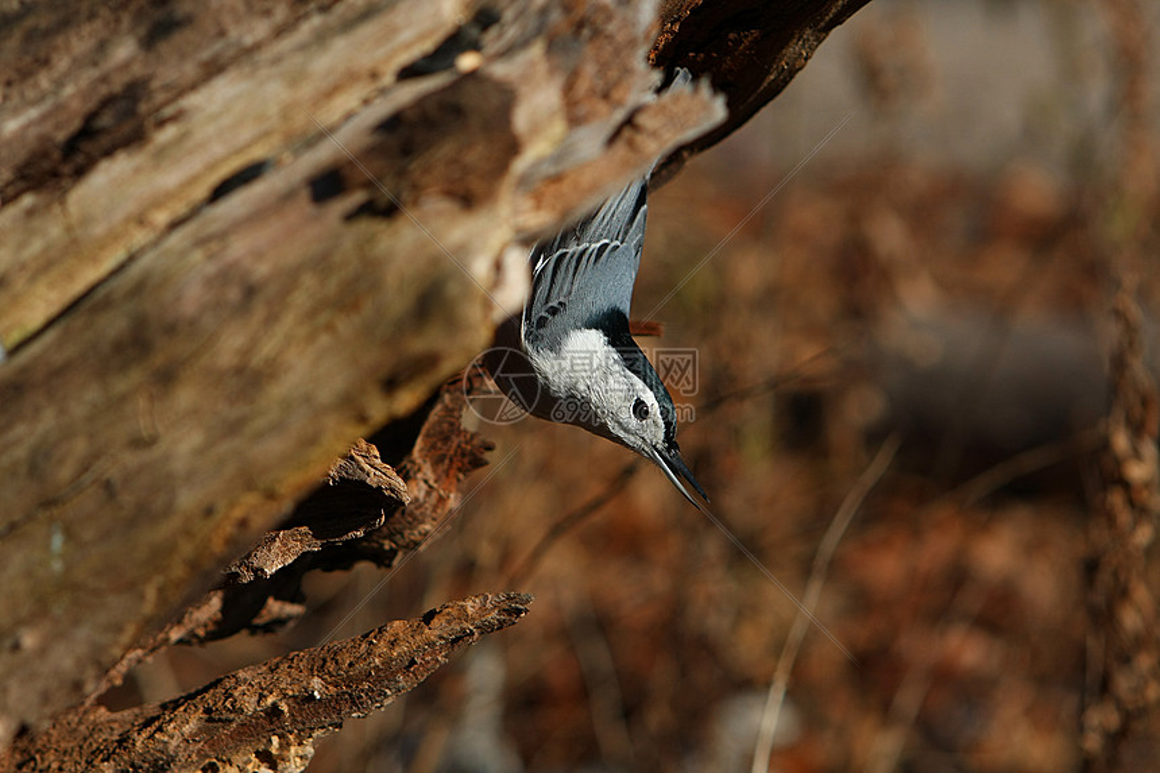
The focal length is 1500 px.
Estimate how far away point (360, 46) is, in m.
0.30
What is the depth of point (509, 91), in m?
0.30
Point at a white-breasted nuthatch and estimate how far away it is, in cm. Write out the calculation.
Position in the image: (594, 337)
Edge pixels: (679, 78), (695, 503)
Size in the image = √((695 − 679)² + (503 − 78)²) = 425 px
True size ≈ 11.5 cm
Depth = focal length × true size ÷ size in the image = 1500 × 11.5 ÷ 425 = 40.6 cm
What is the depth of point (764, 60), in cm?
39.0
